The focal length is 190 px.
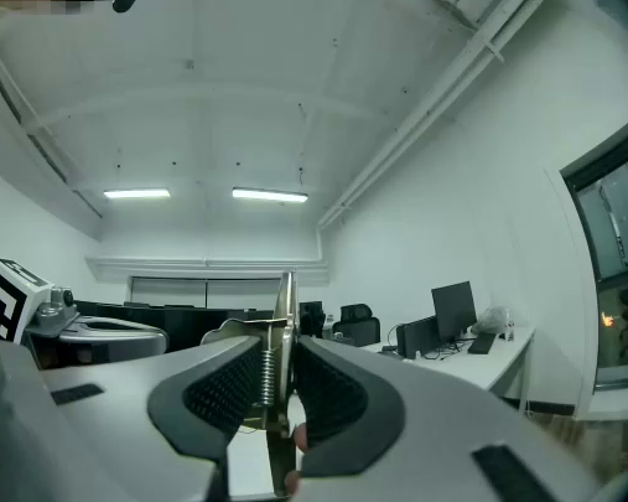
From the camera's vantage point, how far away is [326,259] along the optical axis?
429.6 centimetres

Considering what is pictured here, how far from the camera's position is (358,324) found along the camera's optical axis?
186.9 centimetres

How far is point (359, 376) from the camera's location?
0.203ft

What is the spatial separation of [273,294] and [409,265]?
2.789 metres

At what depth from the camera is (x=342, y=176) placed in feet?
10.943

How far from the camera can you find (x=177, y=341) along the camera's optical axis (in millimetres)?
533

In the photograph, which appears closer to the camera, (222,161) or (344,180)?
(222,161)

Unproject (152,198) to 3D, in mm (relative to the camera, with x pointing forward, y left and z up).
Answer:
(2846, 3200, 1056)

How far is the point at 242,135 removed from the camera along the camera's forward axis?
222.9 centimetres

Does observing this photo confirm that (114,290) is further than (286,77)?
Yes

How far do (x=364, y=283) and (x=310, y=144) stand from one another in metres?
2.397

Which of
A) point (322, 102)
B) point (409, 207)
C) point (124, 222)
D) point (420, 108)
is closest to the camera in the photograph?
point (420, 108)

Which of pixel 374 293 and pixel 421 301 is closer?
pixel 421 301

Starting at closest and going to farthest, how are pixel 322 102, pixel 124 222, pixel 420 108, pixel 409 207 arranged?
pixel 420 108 → pixel 322 102 → pixel 409 207 → pixel 124 222

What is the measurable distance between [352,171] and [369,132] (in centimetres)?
85.0

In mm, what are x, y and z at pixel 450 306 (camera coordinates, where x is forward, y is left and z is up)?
(1244, -1023, -411)

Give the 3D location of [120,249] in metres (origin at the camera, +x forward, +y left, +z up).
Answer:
(2.637, 3.926, 0.002)

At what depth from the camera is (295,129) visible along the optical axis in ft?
7.581

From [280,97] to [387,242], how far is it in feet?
7.828

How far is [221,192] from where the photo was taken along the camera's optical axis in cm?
317.0

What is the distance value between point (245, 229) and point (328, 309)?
8.267 ft

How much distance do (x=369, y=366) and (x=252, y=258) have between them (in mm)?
3614

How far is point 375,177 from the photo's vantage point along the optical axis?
2.550 metres
